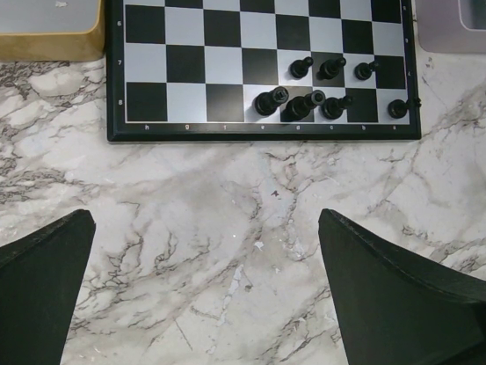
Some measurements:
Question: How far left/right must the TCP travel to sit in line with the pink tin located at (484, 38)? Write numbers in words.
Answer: right by twenty-five centimetres

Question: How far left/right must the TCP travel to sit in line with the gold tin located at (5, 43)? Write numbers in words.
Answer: left by fourteen centimetres

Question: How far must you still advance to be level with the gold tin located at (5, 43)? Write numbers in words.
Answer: sixteen centimetres

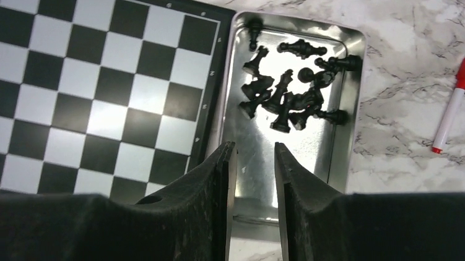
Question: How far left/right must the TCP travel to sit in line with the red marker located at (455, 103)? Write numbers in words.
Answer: right by twenty centimetres

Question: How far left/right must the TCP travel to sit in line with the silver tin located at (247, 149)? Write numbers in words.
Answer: left by one centimetre

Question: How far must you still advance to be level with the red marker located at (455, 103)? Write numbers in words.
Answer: ten centimetres

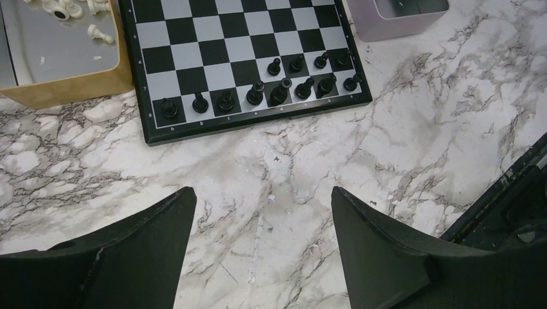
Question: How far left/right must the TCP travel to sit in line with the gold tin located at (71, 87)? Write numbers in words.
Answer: left by twenty centimetres

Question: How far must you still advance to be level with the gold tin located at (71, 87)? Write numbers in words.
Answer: fifteen centimetres

